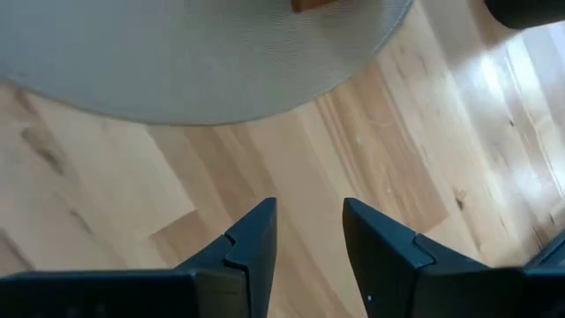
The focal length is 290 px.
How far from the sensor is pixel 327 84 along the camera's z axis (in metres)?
0.202

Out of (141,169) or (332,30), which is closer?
(141,169)

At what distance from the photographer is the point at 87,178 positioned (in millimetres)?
163

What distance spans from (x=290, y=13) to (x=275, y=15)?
10mm

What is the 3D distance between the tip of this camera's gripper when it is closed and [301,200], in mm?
91

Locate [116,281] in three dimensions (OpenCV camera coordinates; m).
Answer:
(-0.020, 0.014, 0.034)

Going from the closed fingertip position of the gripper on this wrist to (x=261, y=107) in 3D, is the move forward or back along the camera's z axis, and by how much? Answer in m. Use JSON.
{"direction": "forward", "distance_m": 0.081}

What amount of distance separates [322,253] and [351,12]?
0.572 feet

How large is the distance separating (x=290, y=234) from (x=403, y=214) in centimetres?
9.3

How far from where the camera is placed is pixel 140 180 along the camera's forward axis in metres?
0.171

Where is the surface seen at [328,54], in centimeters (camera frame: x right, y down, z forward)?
(2.8, -7.4, 20.2)

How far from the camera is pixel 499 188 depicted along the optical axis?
0.252 m

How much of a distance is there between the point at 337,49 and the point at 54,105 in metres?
0.178

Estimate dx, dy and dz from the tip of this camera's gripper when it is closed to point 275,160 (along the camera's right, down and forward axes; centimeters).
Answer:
(-1.9, -1.8, 8.5)

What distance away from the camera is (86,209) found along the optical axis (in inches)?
6.41

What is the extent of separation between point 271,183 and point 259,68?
77 mm

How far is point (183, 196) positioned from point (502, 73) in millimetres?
283

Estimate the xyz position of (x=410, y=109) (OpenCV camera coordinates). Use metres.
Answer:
(0.096, -0.039, 0.224)

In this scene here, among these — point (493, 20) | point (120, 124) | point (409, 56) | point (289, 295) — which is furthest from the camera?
point (493, 20)

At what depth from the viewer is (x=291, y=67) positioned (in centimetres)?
19.5

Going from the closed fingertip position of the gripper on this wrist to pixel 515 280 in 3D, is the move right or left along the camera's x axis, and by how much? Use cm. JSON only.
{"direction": "right", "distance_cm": 1.8}

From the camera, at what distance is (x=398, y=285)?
6.5 centimetres

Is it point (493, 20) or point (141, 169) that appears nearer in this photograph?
point (141, 169)

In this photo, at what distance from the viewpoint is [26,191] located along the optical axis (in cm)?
15.5

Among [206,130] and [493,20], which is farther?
[493,20]

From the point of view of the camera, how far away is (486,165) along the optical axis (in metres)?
0.248

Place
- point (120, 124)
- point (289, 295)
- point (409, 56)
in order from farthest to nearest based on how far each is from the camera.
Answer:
point (409, 56) > point (289, 295) > point (120, 124)
